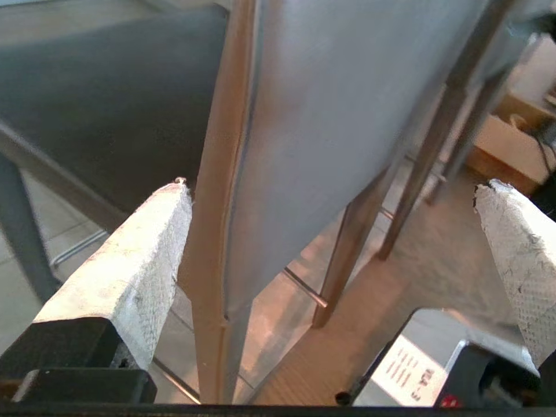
- which farther the spot at pixel (245, 383) or the spot at pixel (534, 85): spot at pixel (534, 85)
- the spot at pixel (12, 113) to the spot at pixel (534, 85) straight line (inches): 67
- distance camera to the spot at pixel (174, 158) (inches): 15
- lens-to-spot at pixel (12, 113) distance (inches): 15
